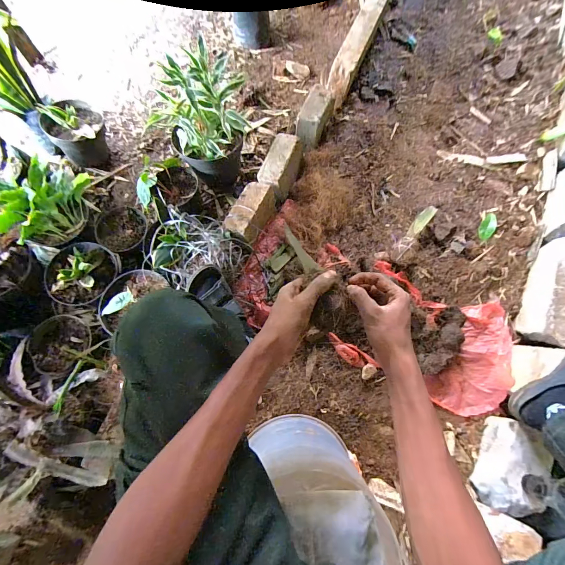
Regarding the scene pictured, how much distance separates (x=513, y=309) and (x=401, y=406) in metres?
0.78

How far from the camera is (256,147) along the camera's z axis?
114.5 centimetres

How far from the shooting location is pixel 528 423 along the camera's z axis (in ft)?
2.30

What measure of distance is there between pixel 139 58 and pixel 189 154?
0.71 metres

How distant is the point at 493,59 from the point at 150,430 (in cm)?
173.6

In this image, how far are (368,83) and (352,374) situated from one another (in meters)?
1.12

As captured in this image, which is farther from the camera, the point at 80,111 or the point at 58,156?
the point at 58,156

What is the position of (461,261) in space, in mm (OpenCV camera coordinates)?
(560, -64, 991)

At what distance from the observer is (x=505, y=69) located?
4.185ft

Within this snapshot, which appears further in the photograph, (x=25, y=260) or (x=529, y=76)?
(x=529, y=76)

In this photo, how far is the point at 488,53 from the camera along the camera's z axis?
4.225 ft

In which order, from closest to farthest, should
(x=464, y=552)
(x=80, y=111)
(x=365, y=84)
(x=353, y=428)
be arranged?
(x=464, y=552), (x=353, y=428), (x=80, y=111), (x=365, y=84)

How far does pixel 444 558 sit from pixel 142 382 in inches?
13.64

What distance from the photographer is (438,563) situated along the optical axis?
30.5 cm

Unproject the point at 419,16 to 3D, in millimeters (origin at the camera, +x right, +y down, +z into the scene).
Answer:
(593, -1155, 1377)

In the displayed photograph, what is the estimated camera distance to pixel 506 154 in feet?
3.76

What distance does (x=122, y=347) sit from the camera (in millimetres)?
354

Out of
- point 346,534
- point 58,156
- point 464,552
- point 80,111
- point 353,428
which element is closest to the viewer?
point 464,552

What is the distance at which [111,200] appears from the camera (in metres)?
1.08

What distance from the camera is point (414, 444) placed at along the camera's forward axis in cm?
35.2

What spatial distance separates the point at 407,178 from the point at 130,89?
1114mm

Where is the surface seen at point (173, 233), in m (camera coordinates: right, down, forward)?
(-0.298, -0.133, 0.866)

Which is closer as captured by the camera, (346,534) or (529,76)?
(346,534)
